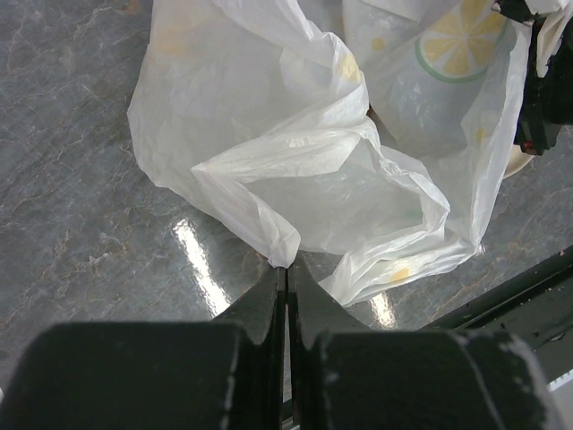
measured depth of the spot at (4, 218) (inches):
12.7
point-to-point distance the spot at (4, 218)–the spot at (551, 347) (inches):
24.9
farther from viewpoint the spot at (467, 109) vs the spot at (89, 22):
spot at (89, 22)
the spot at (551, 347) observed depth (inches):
17.5
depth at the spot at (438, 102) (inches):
10.1
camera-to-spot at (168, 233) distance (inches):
13.9
